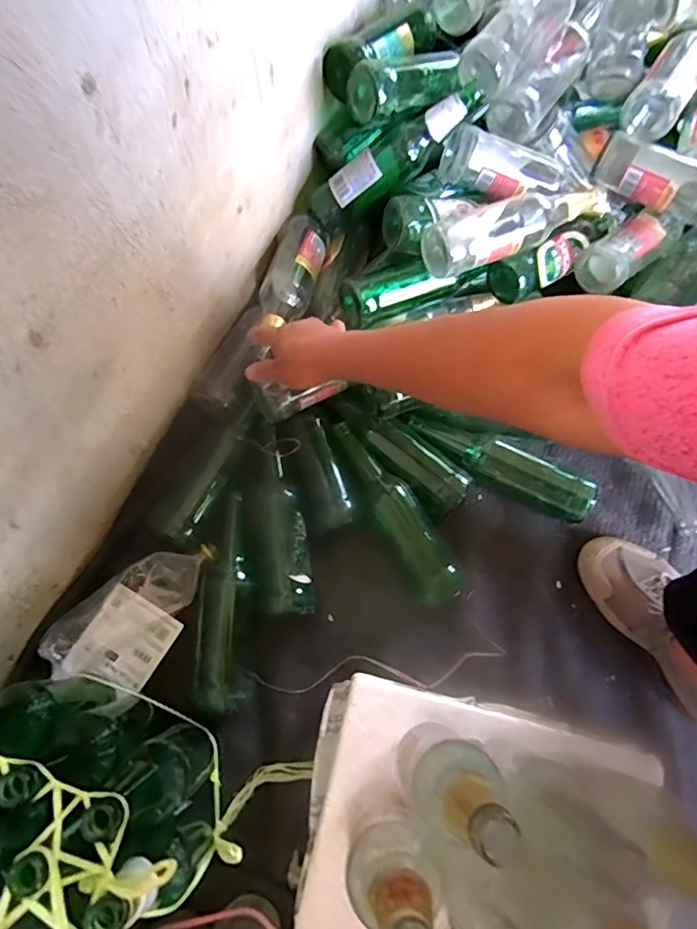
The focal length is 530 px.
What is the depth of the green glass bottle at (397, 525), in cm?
70.4
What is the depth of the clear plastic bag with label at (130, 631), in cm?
67.5
